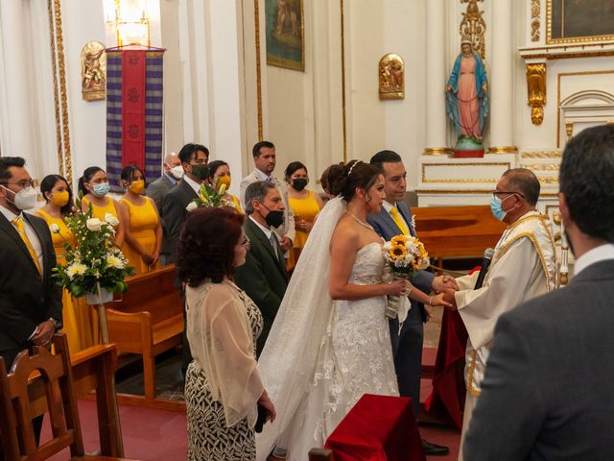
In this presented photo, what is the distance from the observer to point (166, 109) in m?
8.32

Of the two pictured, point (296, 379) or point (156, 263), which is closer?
point (296, 379)

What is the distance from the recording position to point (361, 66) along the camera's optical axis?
12320 millimetres

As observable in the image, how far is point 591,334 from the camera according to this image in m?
1.26

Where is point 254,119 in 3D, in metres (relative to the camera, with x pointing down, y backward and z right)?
(-1.39, -9.04, -0.66)

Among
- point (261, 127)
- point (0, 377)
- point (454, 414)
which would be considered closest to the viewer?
point (0, 377)

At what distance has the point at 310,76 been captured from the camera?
1104cm

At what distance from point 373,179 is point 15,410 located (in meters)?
2.07

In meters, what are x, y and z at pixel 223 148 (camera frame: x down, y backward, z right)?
(-1.00, -8.76, -1.02)

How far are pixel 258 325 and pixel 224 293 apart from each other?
0.29m

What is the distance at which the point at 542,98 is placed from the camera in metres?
11.3

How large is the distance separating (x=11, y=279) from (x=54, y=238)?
196 cm

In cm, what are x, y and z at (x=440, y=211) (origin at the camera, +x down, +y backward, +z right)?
(-25, -978, 182)

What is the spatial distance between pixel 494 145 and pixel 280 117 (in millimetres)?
3521

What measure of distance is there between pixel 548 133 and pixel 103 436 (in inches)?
374

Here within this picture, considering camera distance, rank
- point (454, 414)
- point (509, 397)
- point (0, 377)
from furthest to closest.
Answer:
1. point (454, 414)
2. point (0, 377)
3. point (509, 397)

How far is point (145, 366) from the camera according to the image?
5.36 meters

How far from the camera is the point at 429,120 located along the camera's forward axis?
1173cm

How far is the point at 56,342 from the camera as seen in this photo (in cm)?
322

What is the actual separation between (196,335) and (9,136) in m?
8.51

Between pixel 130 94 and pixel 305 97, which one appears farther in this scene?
pixel 305 97

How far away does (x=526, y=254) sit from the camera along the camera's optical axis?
137 inches

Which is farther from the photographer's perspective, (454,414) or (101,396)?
(454,414)
